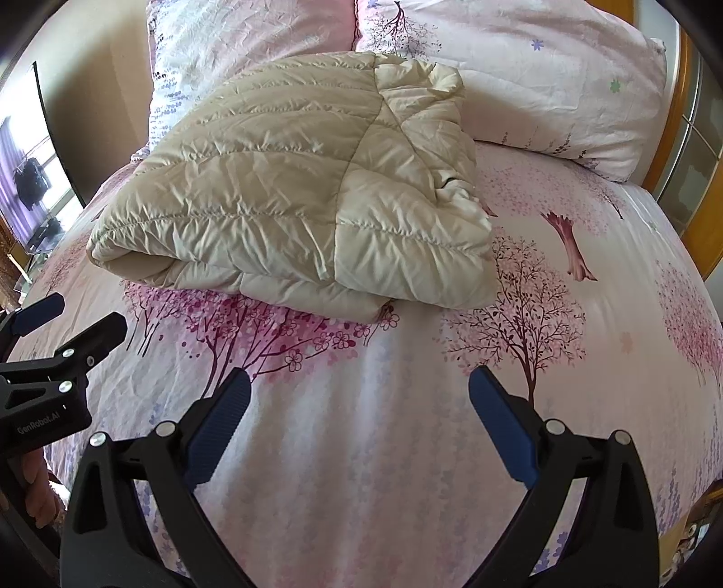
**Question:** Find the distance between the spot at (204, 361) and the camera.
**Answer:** roughly 15.1 cm

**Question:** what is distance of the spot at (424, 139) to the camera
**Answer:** roughly 17.4 cm

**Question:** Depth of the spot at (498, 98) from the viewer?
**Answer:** roughly 28.5 cm

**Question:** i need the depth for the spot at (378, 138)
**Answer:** roughly 16.5 cm

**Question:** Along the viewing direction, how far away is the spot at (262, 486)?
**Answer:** roughly 10.9 cm

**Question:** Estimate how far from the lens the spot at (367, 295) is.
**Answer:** roughly 16.1 cm

